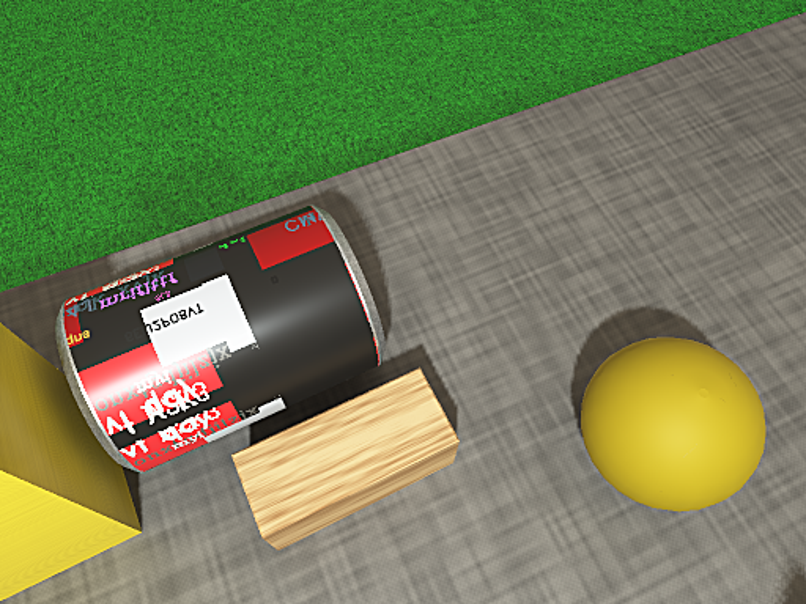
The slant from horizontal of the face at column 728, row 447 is 36 deg.
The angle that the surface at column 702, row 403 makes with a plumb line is 82 deg.
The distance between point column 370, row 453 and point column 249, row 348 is 2.4 inches.
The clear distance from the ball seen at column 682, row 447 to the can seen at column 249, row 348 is 3.2 inches.
